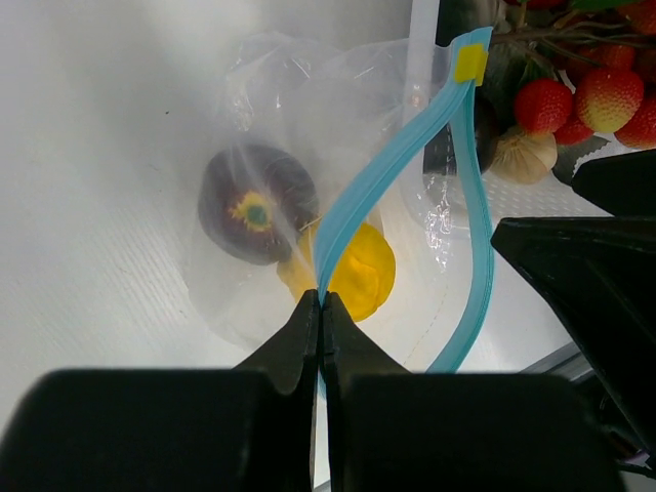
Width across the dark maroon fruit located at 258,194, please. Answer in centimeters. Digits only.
8.0
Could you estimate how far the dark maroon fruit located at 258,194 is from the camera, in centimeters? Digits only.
29.3
